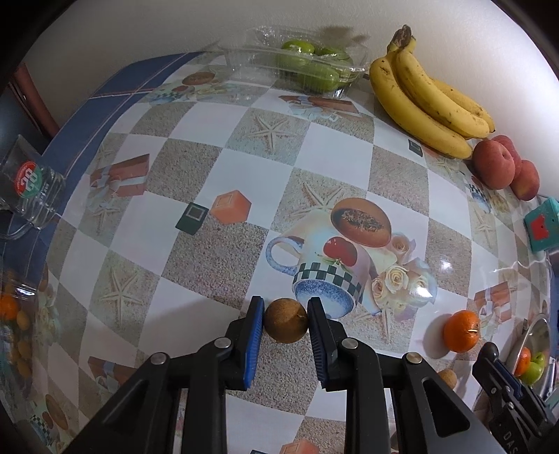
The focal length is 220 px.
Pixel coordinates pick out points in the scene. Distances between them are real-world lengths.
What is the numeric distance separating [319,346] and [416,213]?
0.152 meters

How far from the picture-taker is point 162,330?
12.7 centimetres

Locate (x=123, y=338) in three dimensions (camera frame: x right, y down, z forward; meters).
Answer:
(-0.124, 0.072, 0.121)

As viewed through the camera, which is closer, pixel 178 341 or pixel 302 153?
pixel 178 341

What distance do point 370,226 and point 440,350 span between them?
0.126 m

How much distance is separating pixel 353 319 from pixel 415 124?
21.9cm

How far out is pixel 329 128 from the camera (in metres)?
0.187

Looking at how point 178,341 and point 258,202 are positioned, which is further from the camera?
point 258,202

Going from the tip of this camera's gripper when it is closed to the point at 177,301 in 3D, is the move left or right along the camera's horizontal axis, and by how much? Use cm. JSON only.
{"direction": "left", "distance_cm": 7.4}

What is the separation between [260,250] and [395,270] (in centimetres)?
10.4

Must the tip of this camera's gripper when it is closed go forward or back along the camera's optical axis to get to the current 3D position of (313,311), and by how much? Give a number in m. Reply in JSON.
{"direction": "back", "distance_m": 0.029}

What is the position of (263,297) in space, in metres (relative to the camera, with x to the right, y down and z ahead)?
(-0.013, 0.034, 0.140)

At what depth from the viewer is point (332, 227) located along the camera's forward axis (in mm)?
157

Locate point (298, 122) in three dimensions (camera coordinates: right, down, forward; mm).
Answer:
(16, -123, 187)

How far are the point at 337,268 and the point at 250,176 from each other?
3.88 inches

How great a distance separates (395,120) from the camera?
0.195 metres

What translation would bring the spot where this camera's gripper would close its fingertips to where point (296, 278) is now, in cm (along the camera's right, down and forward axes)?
(0.9, -1.3, 1.4)

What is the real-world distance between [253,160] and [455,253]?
0.673ft

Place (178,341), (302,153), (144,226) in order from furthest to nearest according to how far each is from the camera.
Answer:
(302,153), (144,226), (178,341)

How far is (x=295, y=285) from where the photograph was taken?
0.143 meters

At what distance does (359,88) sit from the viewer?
0.226m

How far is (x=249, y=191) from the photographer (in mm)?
162

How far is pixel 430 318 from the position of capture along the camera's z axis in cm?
13.9

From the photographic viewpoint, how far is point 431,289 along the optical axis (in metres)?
0.146

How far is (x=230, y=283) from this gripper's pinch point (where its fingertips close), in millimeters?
38

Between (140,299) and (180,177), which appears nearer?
(140,299)

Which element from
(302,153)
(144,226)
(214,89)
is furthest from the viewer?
(214,89)
